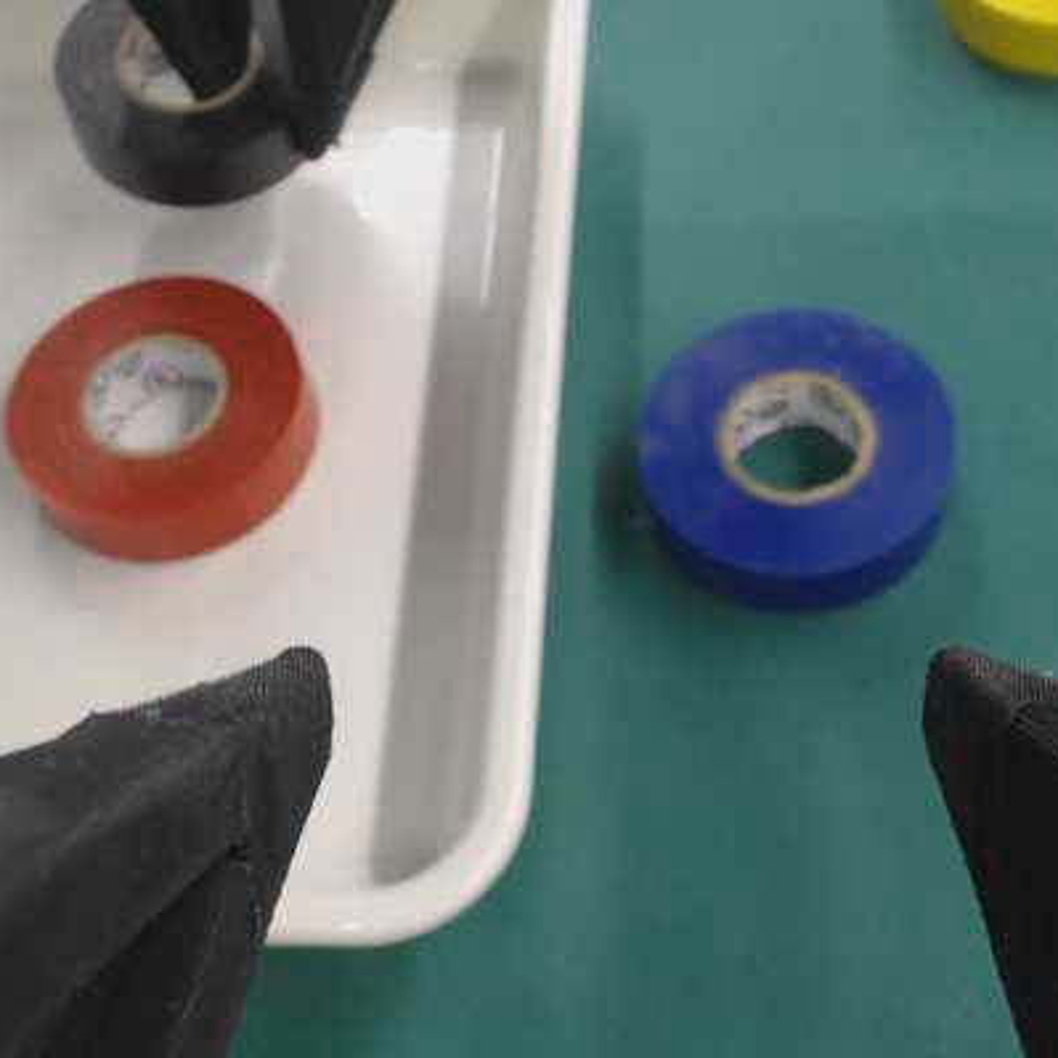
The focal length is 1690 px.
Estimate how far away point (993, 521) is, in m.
0.405
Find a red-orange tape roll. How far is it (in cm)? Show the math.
Pixel: (160, 425)
Endpoints: (33, 485), (299, 352)
Apparent size = sqrt((299 - 33)^2 + (485 - 352)^2) = 297 px
True size: about 7.1 cm
Distance from the camera = focal length * true size / apparent size = 1690 * 7.1 / 297 = 40.4 cm
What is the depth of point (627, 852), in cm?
37.4
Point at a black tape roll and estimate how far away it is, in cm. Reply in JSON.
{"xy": [184, 152], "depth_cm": 41.7}
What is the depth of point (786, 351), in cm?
41.1
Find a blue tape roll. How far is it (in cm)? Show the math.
Pixel: (778, 550)
Endpoints: (640, 460), (953, 460)
Apparent size = 953 - 640 = 313 px
True size: about 7.3 cm
Distance from the camera = focal length * true size / apparent size = 1690 * 7.3 / 313 = 39.4 cm
